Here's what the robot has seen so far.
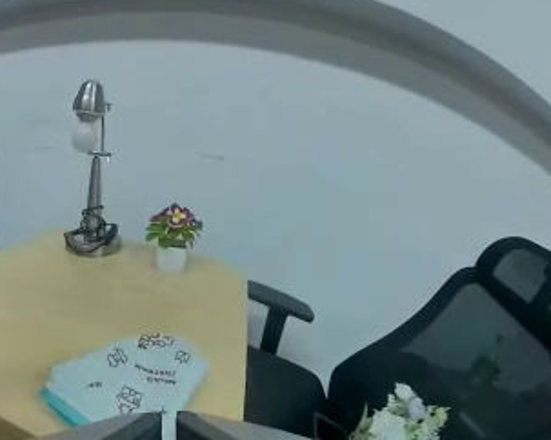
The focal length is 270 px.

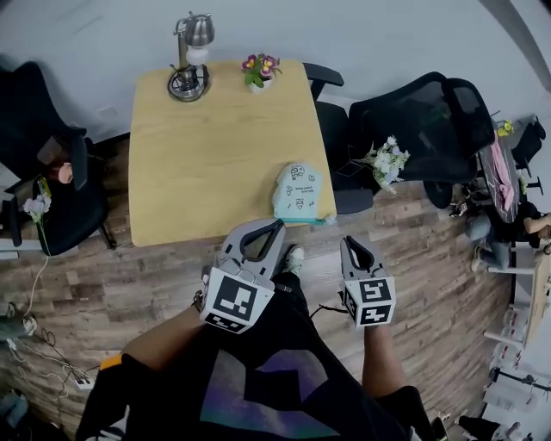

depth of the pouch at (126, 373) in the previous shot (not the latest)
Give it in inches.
8.7
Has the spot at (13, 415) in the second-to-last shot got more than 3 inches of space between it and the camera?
yes
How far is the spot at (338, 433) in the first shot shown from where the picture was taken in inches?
20.8
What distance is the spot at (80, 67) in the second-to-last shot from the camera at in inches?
28.1
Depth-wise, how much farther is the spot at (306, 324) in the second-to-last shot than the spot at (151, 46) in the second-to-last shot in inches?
11.3
